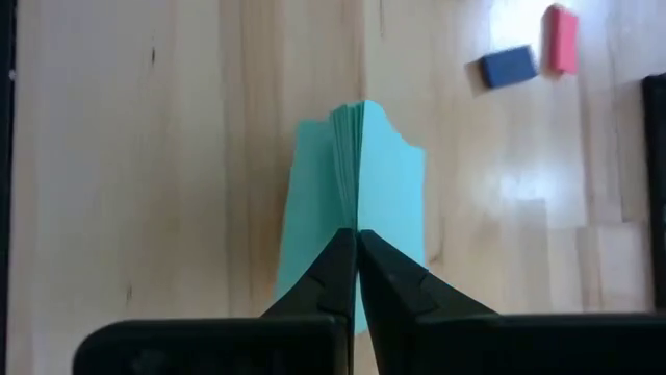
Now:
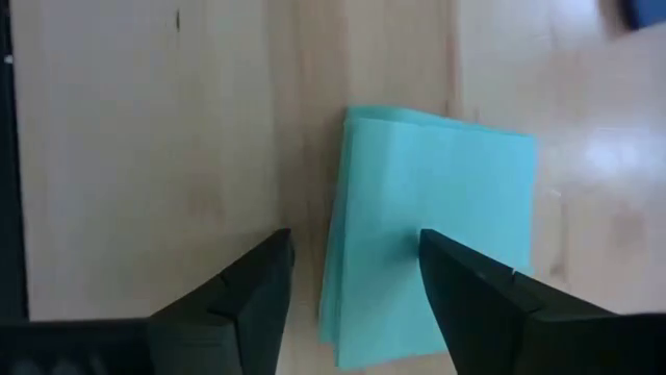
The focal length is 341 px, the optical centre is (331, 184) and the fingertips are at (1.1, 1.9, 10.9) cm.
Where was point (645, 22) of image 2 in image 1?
[496, 83]
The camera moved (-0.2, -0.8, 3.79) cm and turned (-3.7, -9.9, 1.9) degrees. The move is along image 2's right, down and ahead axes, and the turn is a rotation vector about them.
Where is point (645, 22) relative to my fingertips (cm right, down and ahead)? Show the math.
In image 1: (496, 83)
Lens distortion: small
Without the rotation = (496, 83) rotated by (3.7, 9.9, -1.9) degrees = (577, 39)
Shift in x = 577 - 645 = -68 px
Pixels from centre = 577 - 331 = 246 px
Depth = (focal length · move right - pixels from centre · move ahead) / shift = (341 · (-0.2) - 246 · 3.79) / (-68) = (-68.2 - 932.34) / (-68) = -1000.54 / (-68) = 14.7 cm
Right of the camera ≈ 13.7 cm
Down from the camera ≈ -7.1 cm
From the fingertips = (right, down, depth) - fingertips = (13.7, -7.1, 14.7) - (1.1, 1.9, 10.9) = (12.6, -9.0, 3.8) cm
Between the fingers? no
